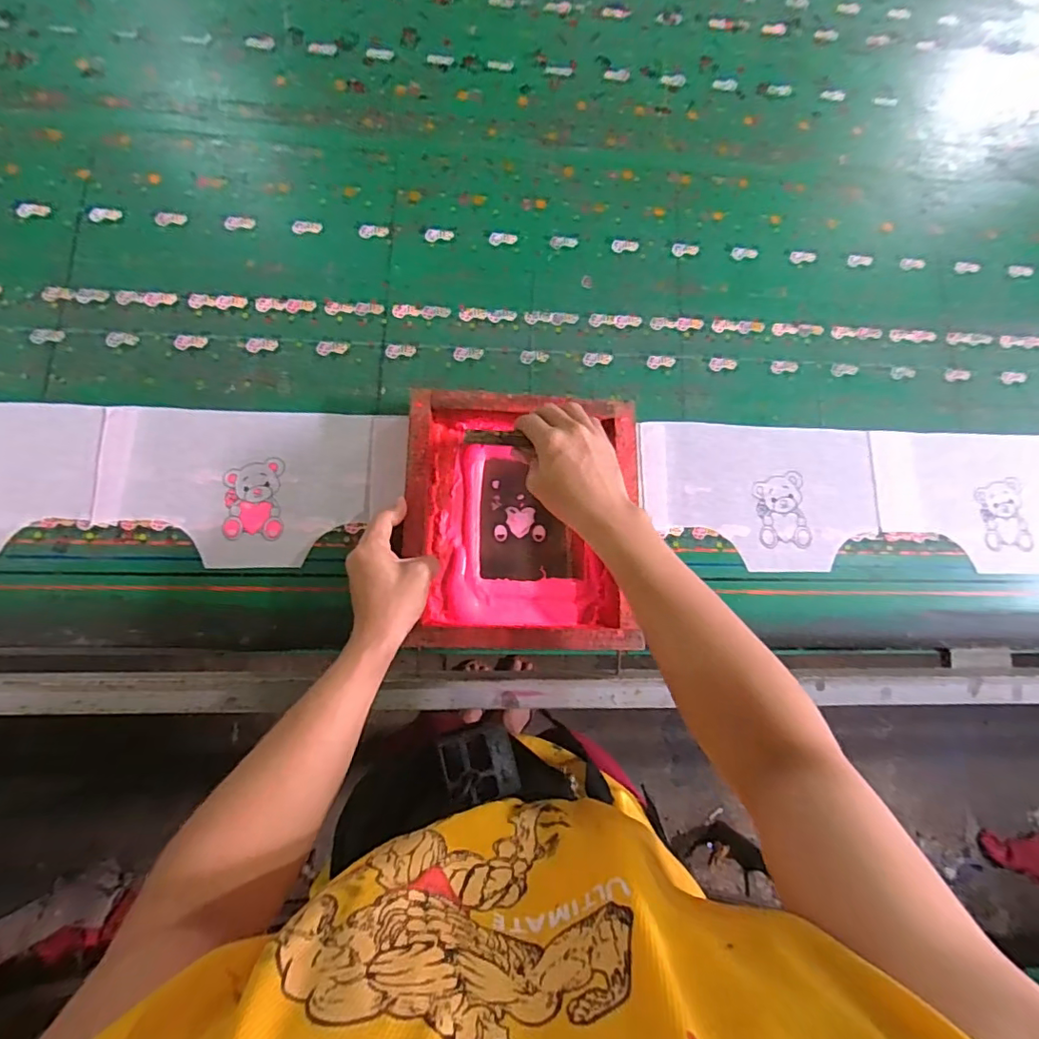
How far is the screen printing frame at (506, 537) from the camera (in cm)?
55.9
